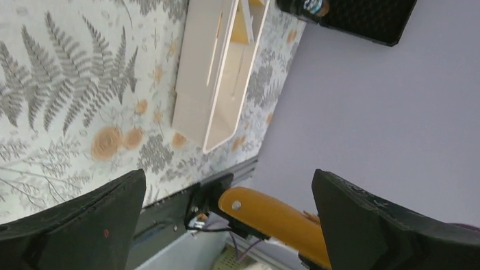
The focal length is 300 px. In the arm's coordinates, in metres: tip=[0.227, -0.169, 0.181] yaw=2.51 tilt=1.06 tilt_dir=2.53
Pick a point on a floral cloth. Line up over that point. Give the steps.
Floral cloth: pixel (63, 38)
Going straight down, the gripper lands at: (15, 74)
Offset right in the picture ≈ 0.044 m
Offset up in the picture ≈ 0.006 m
Picture right, in the arm's axes = (cos(yaw), sin(yaw)) = (cos(2.51), sin(2.51)) = (-0.807, 0.590)
Picture up, in the arm's axes = (-sin(yaw), cos(yaw)) = (-0.590, -0.807)
Move = offset right × picture right + offset up × picture up = 0.044 × (-0.807, 0.590) + 0.006 × (-0.590, -0.807) = (-0.039, 0.021) m
Goal = tip + move = (0.227, -0.169) + (-0.039, 0.021) = (0.188, -0.148) m
Length of the move = √((-0.039)² + 0.021²) = 0.044 m
Lined up already (within 0.02 m)? 0.044 ≥ 0.02, so no
